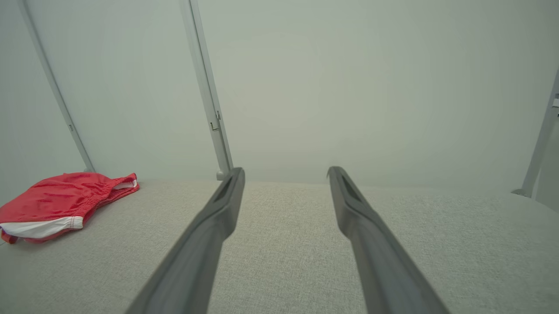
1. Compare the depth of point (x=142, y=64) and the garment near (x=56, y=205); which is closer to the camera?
The garment near (x=56, y=205)
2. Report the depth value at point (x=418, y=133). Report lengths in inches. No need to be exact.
23 in
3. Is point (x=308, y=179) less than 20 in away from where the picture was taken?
No
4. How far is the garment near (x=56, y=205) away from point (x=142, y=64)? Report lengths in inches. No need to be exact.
24 in
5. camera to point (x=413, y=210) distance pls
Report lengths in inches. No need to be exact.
13 in
